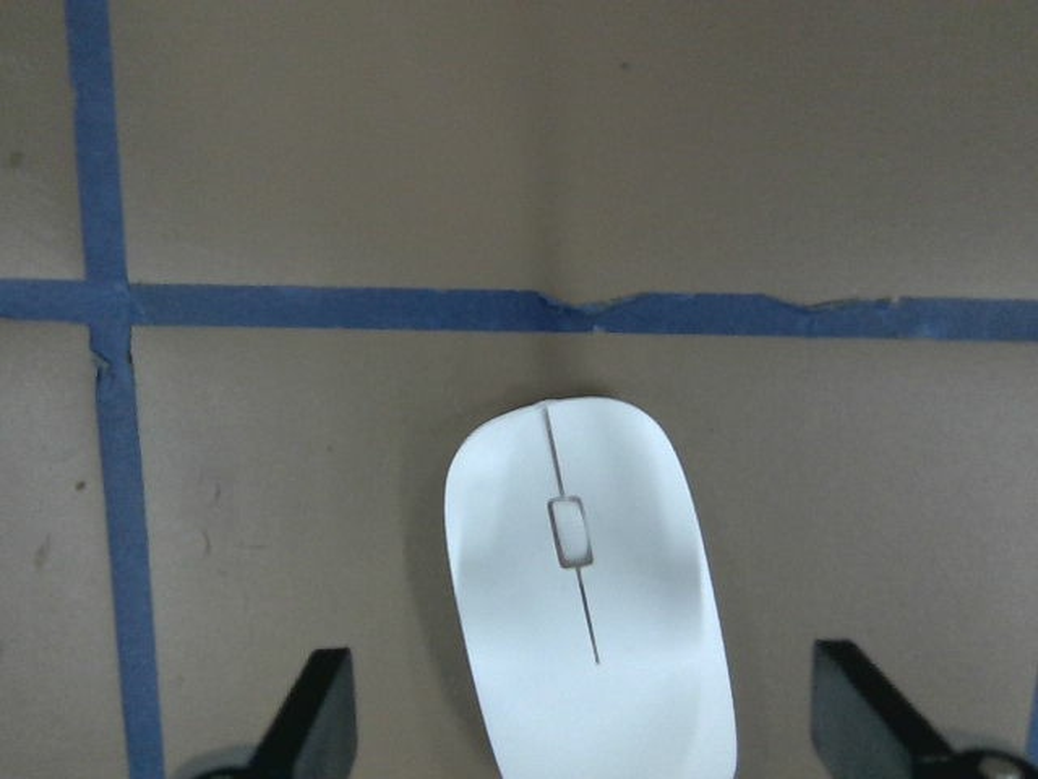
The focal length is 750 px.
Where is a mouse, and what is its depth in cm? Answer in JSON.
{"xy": [581, 583], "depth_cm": 16.6}
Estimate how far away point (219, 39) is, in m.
0.169
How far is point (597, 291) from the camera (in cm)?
17.7
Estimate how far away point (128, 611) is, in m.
0.193
